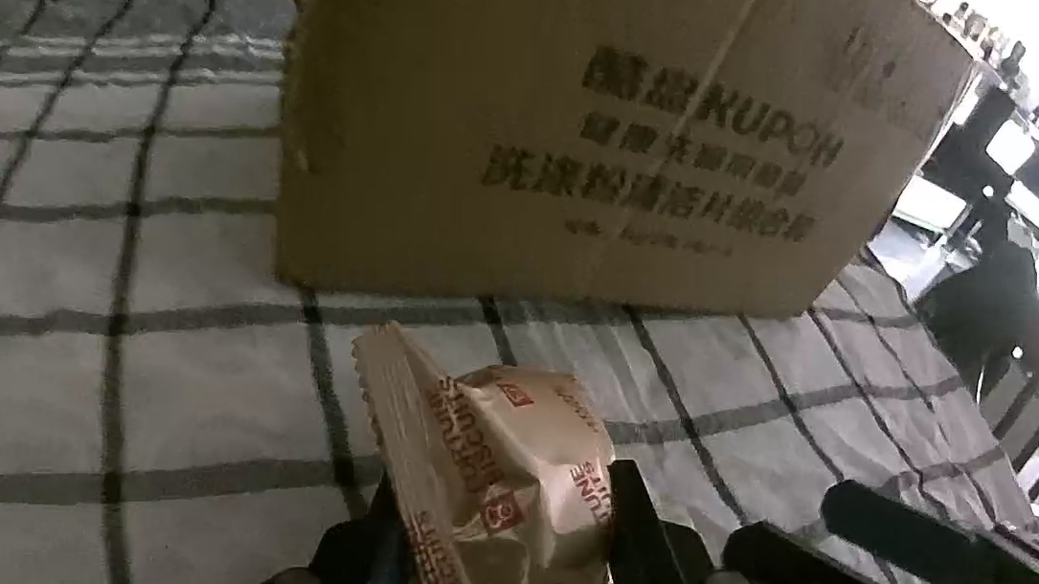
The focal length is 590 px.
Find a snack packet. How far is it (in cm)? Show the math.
Position in the image: (499, 460)
Opposite edges: (399, 511), (605, 469)
Size in the image = √((605 − 399)² + (511 − 469)²) = 210 px
True size ≈ 3.9 cm
Depth = focal length × true size ÷ size in the image = 590 × 3.9 ÷ 210 = 11.0 cm
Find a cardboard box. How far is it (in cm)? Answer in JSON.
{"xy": [578, 66], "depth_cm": 13.4}
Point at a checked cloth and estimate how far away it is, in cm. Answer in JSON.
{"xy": [41, 391], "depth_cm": 11.9}
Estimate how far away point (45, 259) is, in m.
0.145
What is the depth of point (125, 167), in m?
0.185
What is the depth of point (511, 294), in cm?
19.6
